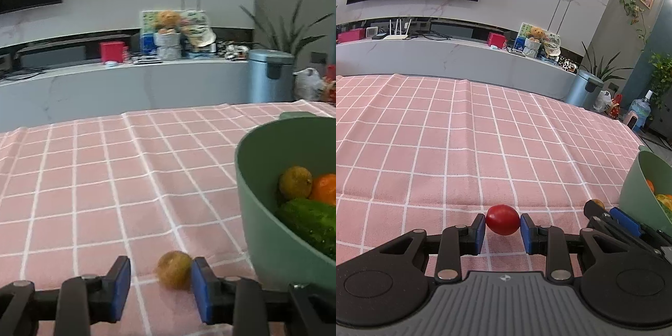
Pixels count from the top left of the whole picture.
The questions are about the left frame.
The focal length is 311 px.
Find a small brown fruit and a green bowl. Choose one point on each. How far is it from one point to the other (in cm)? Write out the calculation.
Small brown fruit: at (175, 270), depth ≈ 17.4 cm
Green bowl: at (267, 234), depth ≈ 12.3 cm
Gap in the image plane ≈ 4.5 cm
Depth gap = 17.4 - 12.3 = 5.1 cm
Distance = √(gap in the image plane² + depth gap²) = √(4.5² + 5.1²) = 6.8 cm
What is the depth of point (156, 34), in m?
1.581
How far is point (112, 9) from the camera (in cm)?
152.2
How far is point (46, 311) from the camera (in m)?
0.087
